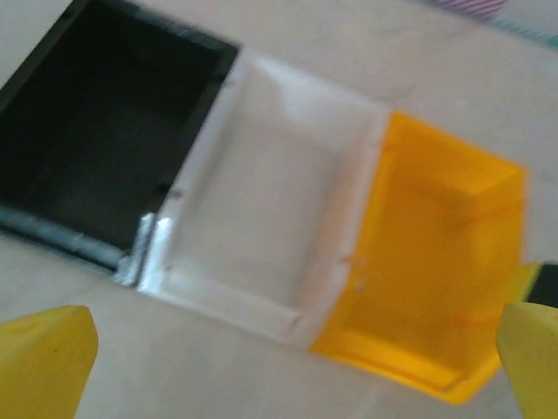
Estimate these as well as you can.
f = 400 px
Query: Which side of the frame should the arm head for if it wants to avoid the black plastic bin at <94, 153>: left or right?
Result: right
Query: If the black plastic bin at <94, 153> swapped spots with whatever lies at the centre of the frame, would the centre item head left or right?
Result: left
